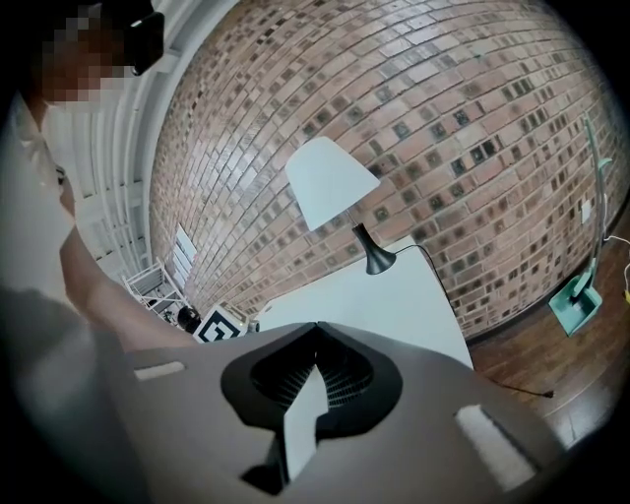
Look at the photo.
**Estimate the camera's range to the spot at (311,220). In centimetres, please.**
Depth: 34.1 centimeters.

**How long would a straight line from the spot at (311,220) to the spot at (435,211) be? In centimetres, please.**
39.2 centimeters

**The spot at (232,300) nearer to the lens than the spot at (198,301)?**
yes

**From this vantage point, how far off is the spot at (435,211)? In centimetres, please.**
About 38.5 centimeters from the camera.

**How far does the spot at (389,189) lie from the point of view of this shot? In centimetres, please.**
Around 41.6 centimeters.

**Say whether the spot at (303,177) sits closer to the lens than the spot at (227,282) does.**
yes

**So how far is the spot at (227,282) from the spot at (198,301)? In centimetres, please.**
approx 108.5 centimeters

